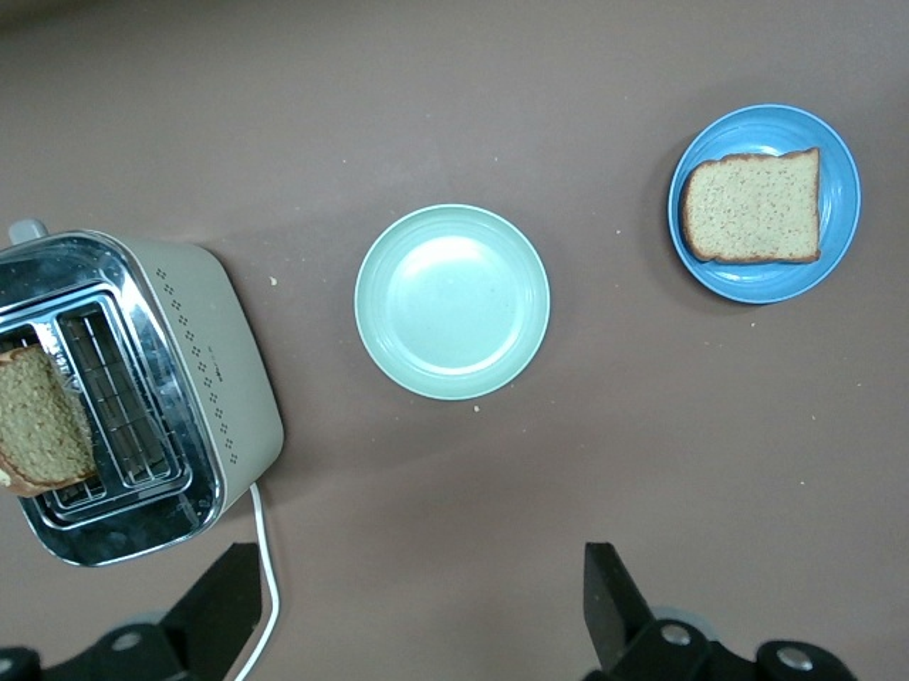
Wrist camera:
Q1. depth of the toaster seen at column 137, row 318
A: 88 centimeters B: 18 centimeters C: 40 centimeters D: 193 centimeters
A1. C

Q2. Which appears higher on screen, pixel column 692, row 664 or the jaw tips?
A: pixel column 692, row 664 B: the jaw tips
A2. B

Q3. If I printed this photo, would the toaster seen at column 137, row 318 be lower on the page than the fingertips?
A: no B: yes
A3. A

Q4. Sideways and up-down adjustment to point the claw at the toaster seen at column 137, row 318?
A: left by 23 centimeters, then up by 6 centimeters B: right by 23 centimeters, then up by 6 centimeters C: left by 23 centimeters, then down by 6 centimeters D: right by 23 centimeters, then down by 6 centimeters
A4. A

